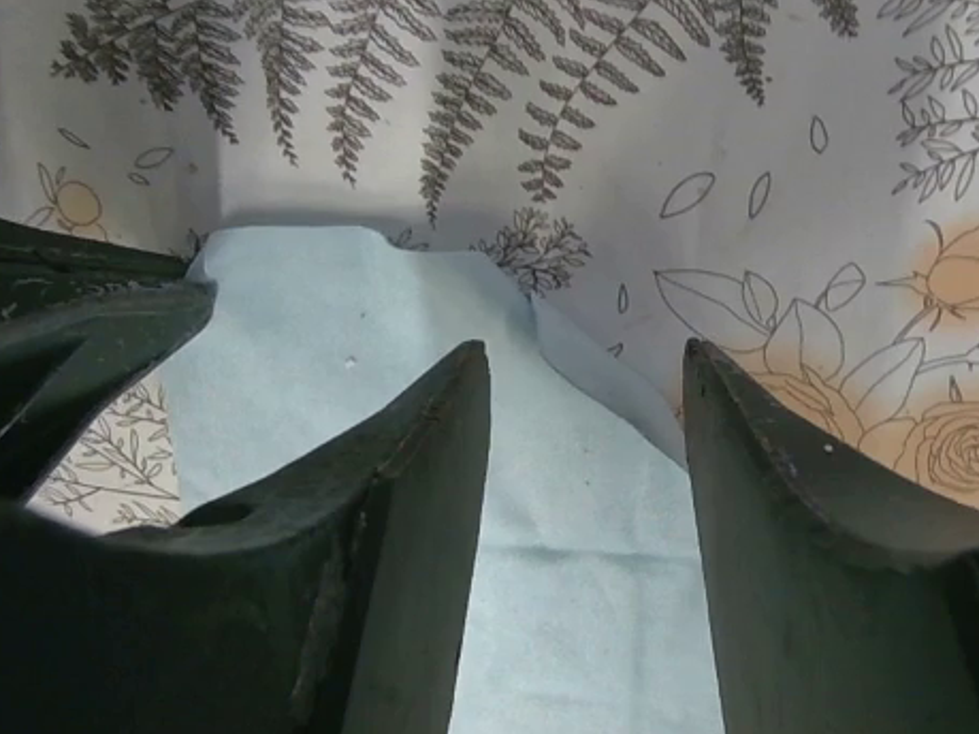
Question: Could you estimate how far the light-blue cloth at x=589, y=664 is from the camera?
Answer: 195 millimeters.

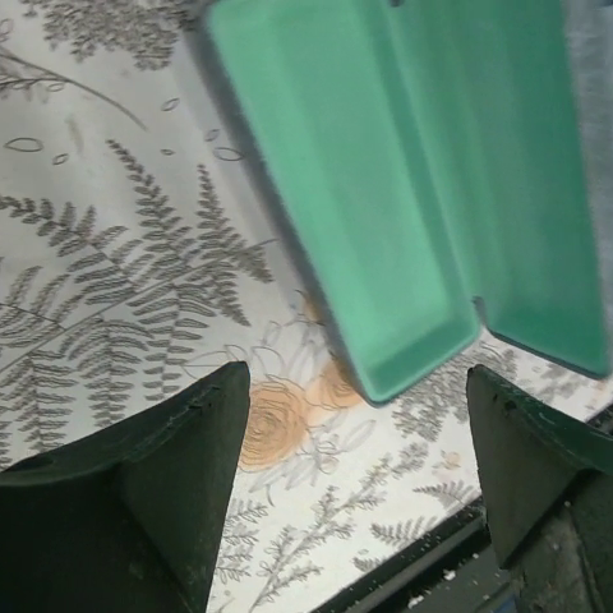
Question: Could you estimate how far the teal case at x=415, y=133 is from the camera?
Answer: 200 millimeters.

